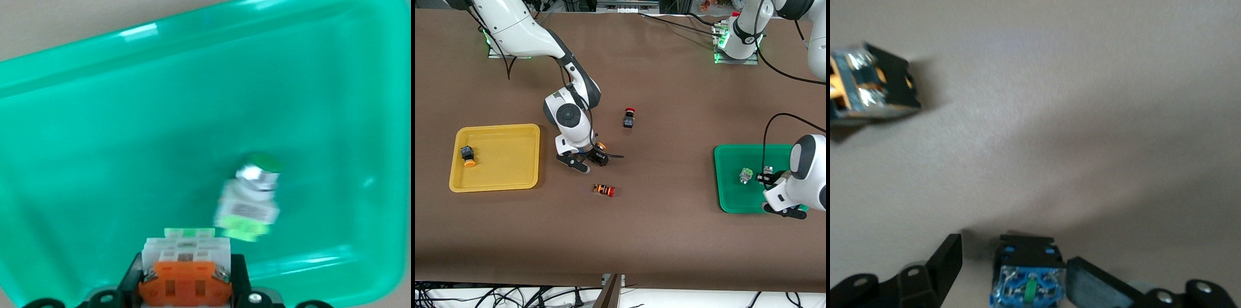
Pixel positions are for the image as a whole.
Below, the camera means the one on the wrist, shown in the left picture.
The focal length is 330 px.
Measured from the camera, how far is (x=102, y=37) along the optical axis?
0.18 meters

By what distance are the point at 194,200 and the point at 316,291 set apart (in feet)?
0.45

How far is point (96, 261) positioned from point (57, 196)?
73mm

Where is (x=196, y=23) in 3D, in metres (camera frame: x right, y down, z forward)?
(-0.005, -0.071, 0.174)

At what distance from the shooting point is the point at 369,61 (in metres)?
0.20

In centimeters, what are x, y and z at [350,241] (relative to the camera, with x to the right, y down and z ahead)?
(12.8, 7.7, 28.2)

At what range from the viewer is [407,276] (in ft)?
0.99

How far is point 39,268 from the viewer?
0.953 feet

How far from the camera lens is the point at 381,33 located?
180 mm

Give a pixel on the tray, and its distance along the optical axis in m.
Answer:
(106, 154), 0.244 m

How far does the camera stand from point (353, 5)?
17.6 cm

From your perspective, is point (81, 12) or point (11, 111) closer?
point (81, 12)

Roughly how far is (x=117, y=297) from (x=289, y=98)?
0.17m

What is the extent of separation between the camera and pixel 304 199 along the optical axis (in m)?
0.26

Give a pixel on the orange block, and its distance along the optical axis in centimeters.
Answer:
(186, 288), 12.6 centimeters

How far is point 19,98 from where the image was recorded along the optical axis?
22.5cm

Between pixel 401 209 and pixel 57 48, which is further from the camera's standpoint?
pixel 401 209

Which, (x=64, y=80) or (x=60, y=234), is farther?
(x=60, y=234)

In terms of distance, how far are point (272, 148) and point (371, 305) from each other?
0.21 metres
